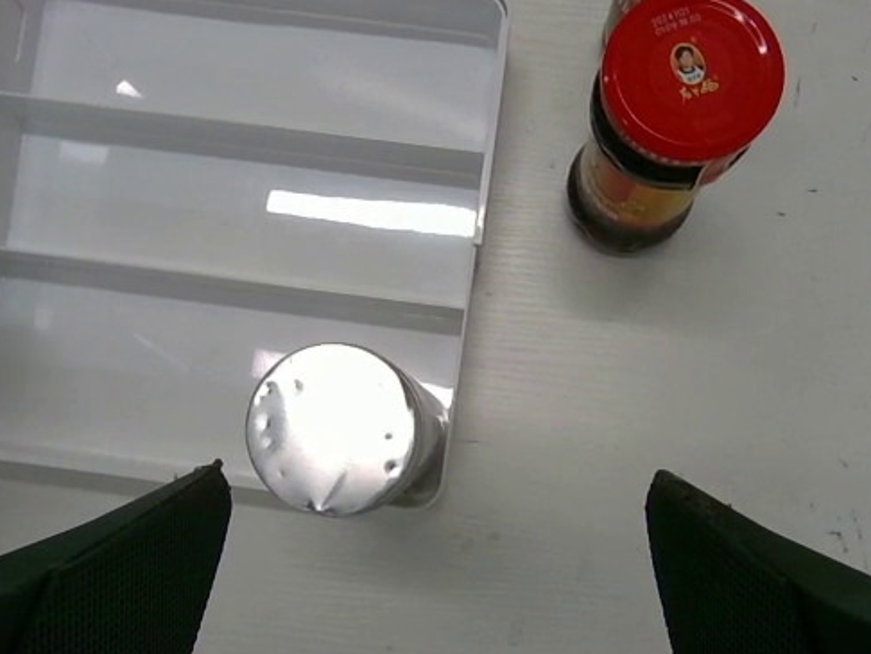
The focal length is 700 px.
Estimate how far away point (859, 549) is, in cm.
36.9
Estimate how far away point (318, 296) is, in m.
0.380
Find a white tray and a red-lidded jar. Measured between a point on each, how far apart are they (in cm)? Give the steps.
White tray: at (226, 165), depth ~ 38.6 cm
Red-lidded jar: at (689, 83), depth ~ 25.1 cm
Gap in the image plane ~ 21.3 cm
Depth gap = 38.6 - 25.1 = 13.5 cm
Total distance = sqrt(gap in the image plane**2 + depth gap**2) = sqrt(21.3**2 + 13.5**2) = 25.2 cm
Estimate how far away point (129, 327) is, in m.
0.385
